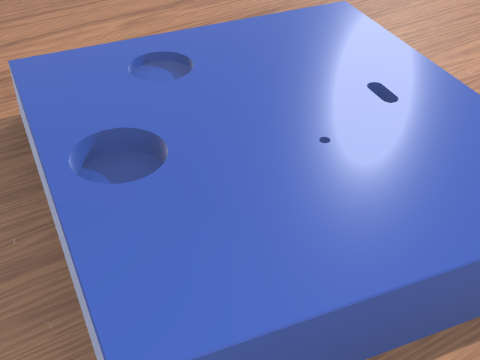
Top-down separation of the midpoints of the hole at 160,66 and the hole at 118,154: 6.6cm
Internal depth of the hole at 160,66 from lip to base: 0.5cm
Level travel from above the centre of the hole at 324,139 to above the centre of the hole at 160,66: 8.6cm
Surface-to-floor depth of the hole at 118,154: 1.1cm
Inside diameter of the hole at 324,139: 0.4cm
